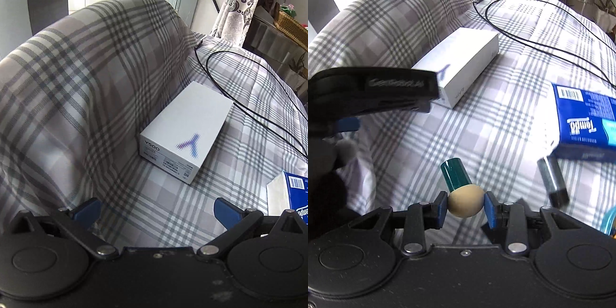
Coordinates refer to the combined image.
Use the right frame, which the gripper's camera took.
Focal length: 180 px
camera distance difference the spot at pixel x=596, y=90 vs the dark green cylinder at x=455, y=175	11.3 centimeters
range to the plaid bedding at x=500, y=98	28.2 centimeters
the grey cylinder at x=553, y=182 distance to camera	19.9 centimeters
distant one of the spot at pixel x=546, y=83, the spot at pixel x=360, y=46	the spot at pixel x=546, y=83
farther from lens, the spot at pixel x=480, y=15 or the blue tissue pack at x=597, y=123	the spot at pixel x=480, y=15
extra depth of the spot at pixel x=523, y=171 over the spot at pixel x=461, y=289	19.3 centimeters
the grey cylinder at x=553, y=182 distance from the spot at pixel x=480, y=15	45.6 centimeters
the spot at pixel x=482, y=235 distance from lens	21.0 centimeters
